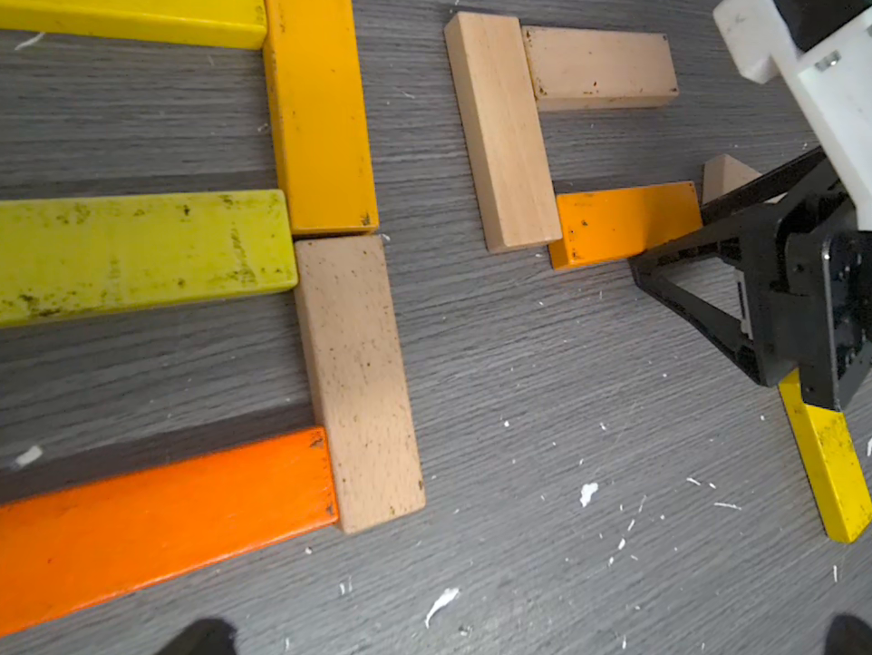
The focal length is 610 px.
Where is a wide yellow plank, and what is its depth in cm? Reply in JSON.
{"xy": [11, 262], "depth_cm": 15.6}
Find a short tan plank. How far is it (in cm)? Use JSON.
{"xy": [349, 330], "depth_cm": 20.1}
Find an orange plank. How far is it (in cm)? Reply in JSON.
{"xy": [53, 553], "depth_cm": 15.4}
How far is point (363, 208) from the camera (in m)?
0.208
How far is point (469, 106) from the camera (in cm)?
24.3
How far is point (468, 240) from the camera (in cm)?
24.6
